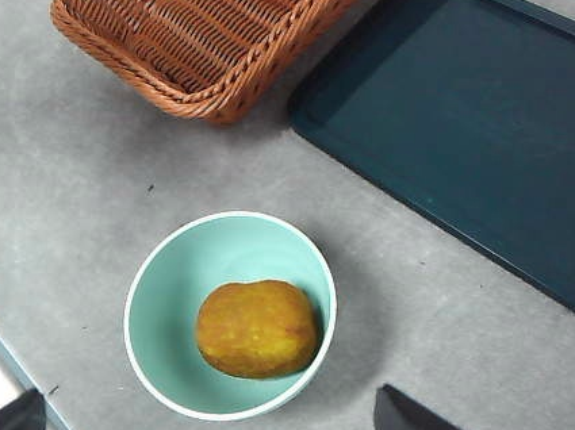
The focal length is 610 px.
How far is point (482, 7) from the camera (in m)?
0.421
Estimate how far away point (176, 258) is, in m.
0.369
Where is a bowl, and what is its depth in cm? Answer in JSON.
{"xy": [169, 304], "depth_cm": 37.5}
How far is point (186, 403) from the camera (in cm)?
33.0
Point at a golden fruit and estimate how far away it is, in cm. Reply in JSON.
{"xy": [256, 327], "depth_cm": 33.5}
